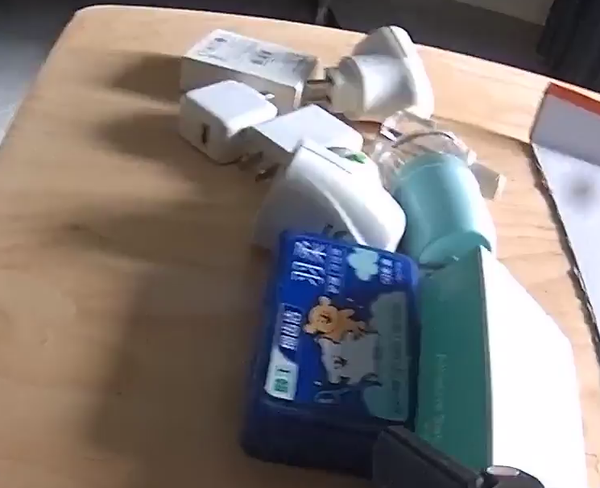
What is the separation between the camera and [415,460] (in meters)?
0.118

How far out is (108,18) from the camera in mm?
435

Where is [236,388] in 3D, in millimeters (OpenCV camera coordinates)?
(-23, 53, 218)

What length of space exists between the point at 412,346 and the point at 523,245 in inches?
5.74

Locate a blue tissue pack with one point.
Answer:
(333, 342)

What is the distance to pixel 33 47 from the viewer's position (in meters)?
1.120

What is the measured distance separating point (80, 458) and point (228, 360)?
0.223 ft

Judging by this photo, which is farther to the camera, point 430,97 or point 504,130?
point 504,130

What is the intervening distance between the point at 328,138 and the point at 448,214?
8.0 centimetres

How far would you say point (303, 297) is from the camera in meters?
0.214

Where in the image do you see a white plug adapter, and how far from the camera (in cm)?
[333,202], 23.9 cm

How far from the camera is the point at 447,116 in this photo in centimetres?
40.9

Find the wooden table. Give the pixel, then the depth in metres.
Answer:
(55, 310), 0.224 metres

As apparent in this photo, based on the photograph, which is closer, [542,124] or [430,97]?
[430,97]

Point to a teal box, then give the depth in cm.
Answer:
(456, 365), 18.7 cm

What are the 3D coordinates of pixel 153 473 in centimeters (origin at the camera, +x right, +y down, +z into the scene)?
(-4.7, 7.6, 18.6)

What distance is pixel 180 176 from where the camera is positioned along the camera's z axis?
300mm

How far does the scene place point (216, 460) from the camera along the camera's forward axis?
7.68 inches

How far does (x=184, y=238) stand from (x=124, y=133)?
0.294 feet

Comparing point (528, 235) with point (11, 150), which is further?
point (528, 235)

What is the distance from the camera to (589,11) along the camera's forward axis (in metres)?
1.366
